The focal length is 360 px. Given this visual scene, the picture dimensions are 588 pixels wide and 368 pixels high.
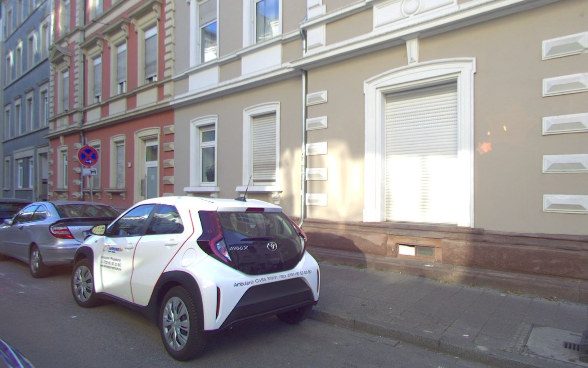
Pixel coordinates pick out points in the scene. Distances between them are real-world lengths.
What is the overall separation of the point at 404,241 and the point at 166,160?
27.7 feet

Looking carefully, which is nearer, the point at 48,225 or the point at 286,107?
the point at 48,225

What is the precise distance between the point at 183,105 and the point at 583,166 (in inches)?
395

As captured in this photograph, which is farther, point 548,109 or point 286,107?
point 286,107

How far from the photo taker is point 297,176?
8261 millimetres

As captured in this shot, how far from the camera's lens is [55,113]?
724 inches

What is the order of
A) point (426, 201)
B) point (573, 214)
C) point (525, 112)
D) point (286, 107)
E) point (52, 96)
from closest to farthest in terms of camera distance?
point (573, 214)
point (525, 112)
point (426, 201)
point (286, 107)
point (52, 96)

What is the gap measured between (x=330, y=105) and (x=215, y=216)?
4541mm

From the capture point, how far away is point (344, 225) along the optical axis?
7101 millimetres

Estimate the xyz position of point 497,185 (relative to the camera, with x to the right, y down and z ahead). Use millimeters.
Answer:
(3114, 27, 5419)

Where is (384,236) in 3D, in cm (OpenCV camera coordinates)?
(164, 93, 651)

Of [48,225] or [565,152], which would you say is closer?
[565,152]

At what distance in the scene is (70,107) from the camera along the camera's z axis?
17055 mm

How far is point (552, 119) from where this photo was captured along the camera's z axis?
16.3 ft

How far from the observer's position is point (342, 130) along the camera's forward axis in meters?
7.25

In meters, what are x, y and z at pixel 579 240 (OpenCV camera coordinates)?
(3.85, 0.75, 4.74)

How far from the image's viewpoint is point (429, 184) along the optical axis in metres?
6.37

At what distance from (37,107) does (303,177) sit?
19.9 meters

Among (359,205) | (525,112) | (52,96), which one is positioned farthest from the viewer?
(52,96)

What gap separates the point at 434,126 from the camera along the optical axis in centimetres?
631

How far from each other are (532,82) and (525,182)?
56.1 inches

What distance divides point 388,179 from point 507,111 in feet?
7.58

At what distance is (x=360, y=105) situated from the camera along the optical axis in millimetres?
6979
